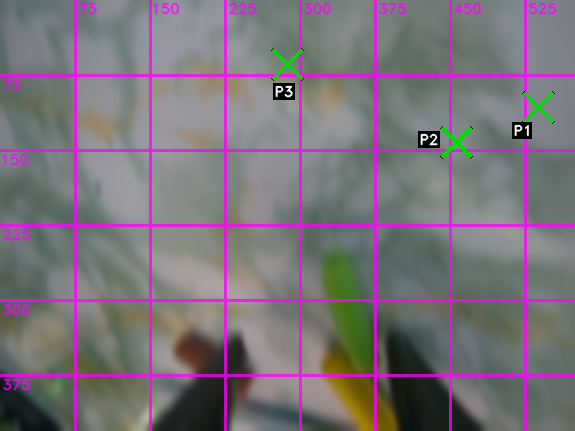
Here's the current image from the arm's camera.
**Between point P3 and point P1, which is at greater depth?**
Point P3

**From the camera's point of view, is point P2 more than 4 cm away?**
Yes

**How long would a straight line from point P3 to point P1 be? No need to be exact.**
Approximately 8 cm

